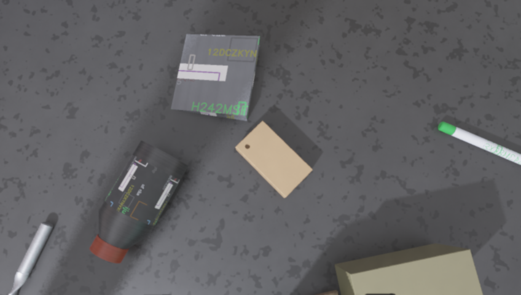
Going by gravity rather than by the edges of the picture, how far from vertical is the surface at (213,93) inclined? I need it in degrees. 75 deg
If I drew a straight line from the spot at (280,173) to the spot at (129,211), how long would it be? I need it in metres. 0.138m
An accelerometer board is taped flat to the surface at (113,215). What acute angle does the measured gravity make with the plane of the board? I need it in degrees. 79 deg
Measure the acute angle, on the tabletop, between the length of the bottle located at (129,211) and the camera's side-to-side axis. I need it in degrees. 62 deg
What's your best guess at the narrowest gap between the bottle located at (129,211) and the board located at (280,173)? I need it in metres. 0.048m
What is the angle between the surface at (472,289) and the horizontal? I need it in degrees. 0 deg
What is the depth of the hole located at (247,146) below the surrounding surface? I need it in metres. 0.005m
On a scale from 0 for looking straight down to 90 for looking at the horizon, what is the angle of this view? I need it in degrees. 10 deg
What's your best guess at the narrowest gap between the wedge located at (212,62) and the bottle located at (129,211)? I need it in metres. 0.045m
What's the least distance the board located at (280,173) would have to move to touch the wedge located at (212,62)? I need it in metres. 0.014m
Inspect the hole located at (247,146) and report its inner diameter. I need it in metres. 0.005m
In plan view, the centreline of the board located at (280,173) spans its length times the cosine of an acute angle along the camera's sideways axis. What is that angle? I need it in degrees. 45 deg
